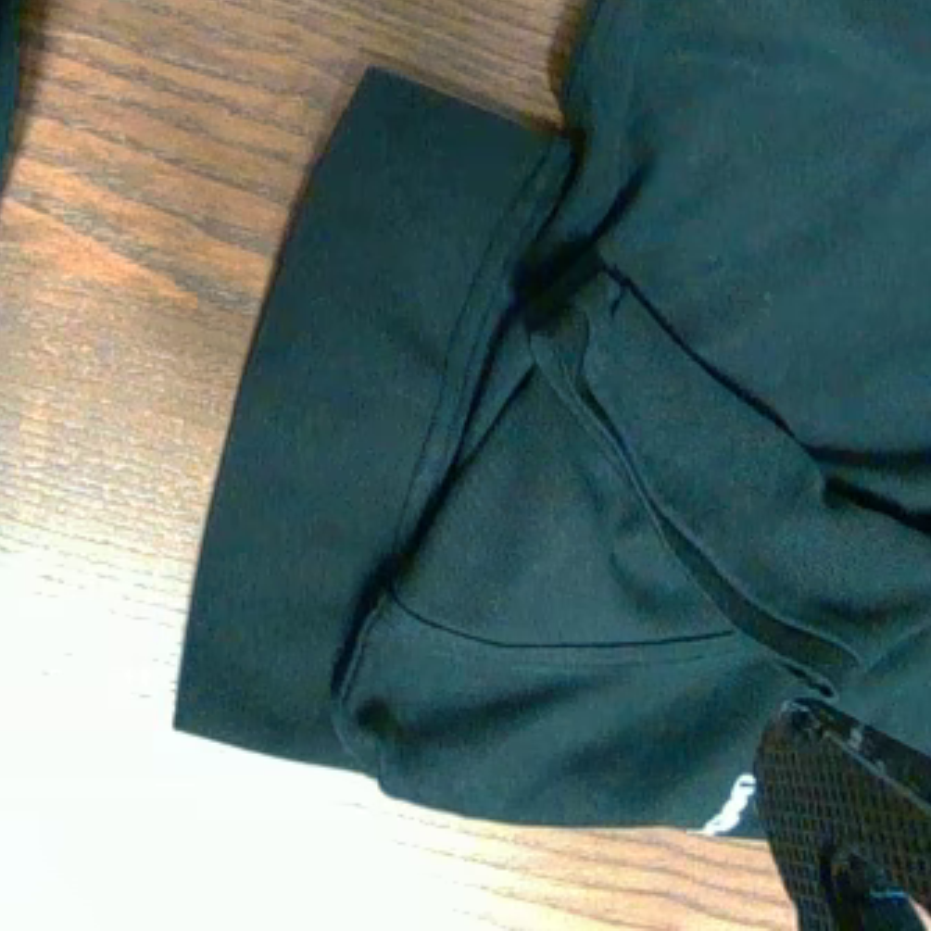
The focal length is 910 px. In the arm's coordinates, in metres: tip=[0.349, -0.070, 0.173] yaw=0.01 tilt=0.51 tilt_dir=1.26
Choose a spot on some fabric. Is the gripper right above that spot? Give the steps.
Fabric: at (729, 415)
Where the gripper would land: (230, 557)
Error right in the picture ≈ 0.165 m
Error up in the picture ≈ 0.046 m
Picture right, in the arm's axes = (cos(yaw), sin(yaw)) = (cos(0.01), sin(0.01)) = (1.000, 0.010)
Picture up, in the arm's axes = (-sin(yaw), cos(yaw)) = (-0.010, 1.000)
Move = error right × picture right + error up × picture up = 0.165 × (1.000, 0.010) + 0.046 × (-0.010, 1.000) = (0.165, 0.048) m
Target = tip + move = (0.349, -0.070) + (0.165, 0.048) = (0.514, -0.022) m
Length of the move = √(0.165² + 0.048²) = 0.172 m
Lined up (within 0.02 m)? 0.172 ≥ 0.02, so no
